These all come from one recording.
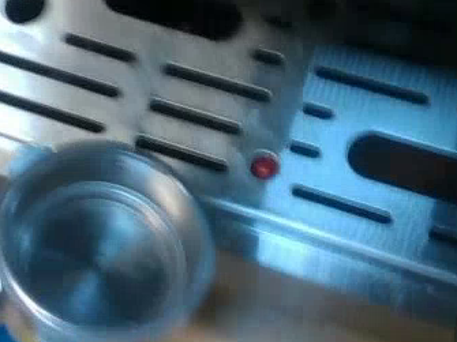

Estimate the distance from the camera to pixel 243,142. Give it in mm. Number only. 308
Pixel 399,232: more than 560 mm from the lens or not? no
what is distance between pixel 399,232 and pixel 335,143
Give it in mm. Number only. 39
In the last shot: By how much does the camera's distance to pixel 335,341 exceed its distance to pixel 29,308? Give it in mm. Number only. 125
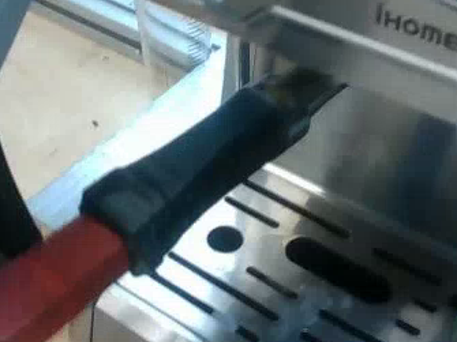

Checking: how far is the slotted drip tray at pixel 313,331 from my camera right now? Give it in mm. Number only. 385
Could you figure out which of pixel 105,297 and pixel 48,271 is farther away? pixel 105,297
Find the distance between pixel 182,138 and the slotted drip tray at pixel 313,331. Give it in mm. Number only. 155
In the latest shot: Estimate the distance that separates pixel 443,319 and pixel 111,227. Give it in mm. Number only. 205
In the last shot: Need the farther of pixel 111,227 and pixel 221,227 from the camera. pixel 221,227
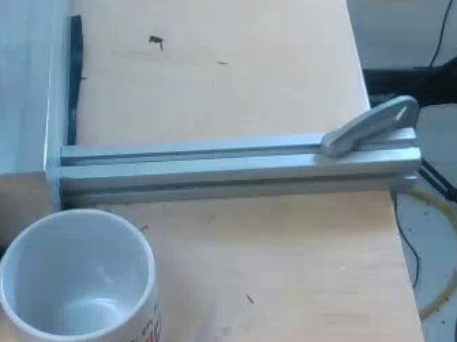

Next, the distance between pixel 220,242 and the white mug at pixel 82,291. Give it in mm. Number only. 108
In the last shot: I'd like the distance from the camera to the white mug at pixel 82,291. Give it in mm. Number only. 479
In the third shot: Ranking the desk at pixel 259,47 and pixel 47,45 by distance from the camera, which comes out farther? desk at pixel 259,47
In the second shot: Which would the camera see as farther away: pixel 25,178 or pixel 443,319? pixel 25,178
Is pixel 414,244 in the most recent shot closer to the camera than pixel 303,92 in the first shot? no
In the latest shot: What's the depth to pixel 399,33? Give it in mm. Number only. 1499
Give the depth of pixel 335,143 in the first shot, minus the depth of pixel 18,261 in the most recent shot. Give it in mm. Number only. -126
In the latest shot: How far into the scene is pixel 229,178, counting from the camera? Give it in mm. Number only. 554
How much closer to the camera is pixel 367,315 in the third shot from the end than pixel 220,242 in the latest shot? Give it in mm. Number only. 246
